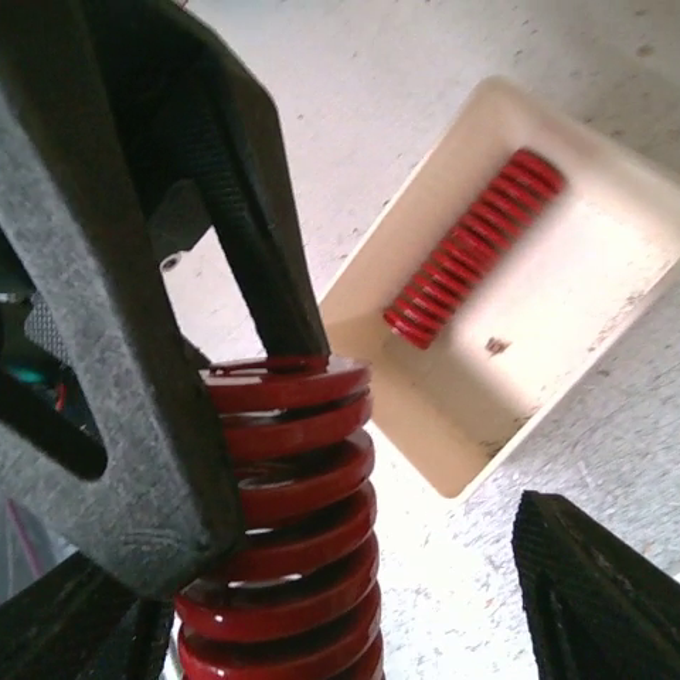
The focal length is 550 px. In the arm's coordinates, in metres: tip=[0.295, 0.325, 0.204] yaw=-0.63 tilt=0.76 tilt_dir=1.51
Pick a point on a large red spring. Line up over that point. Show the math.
Large red spring: pixel (289, 609)
Going straight down, the gripper lands at: (336, 527)
Error right in the image ≈ 0.003 m
Error up in the image ≈ -0.008 m
Image right, in the arm's axes = (cos(yaw), sin(yaw)) = (cos(-0.63), sin(-0.63)) = (0.808, -0.589)
Image up, in the arm's axes = (-sin(yaw), cos(yaw)) = (0.589, 0.808)
Move = error right × image right + error up × image up = 0.003 × (0.808, -0.589) + (-0.008) × (0.589, 0.808) = (-0.002, -0.008) m
Goal = tip + move = (0.295, 0.325) + (-0.002, -0.008) = (0.293, 0.317) m
Distance to move = √((-0.002)² + (-0.008)²) = 0.008 m
Lined up to begin with (within 0.02 m)? 0.008 < 0.02, so yes
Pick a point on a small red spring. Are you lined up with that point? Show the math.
Small red spring: pixel (529, 183)
Going straight down, the gripper lands at: (336, 527)
Error right in the image ≈ 0.013 m
Error up in the image ≈ 0.128 m
Image right, in the arm's axes = (cos(yaw), sin(yaw)) = (cos(-0.63), sin(-0.63)) = (0.808, -0.589)
Image up, in the arm's axes = (-sin(yaw), cos(yaw)) = (0.589, 0.808)
Move = error right × image right + error up × image up = 0.013 × (0.808, -0.589) + 0.128 × (0.589, 0.808) = (0.086, 0.096) m
Goal = tip + move = (0.295, 0.325) + (0.086, 0.096) = (0.381, 0.421) m
Distance to move = √(0.086² + 0.096²) = 0.129 m
Lined up (within 0.02 m)? 0.129 ≥ 0.02, so no
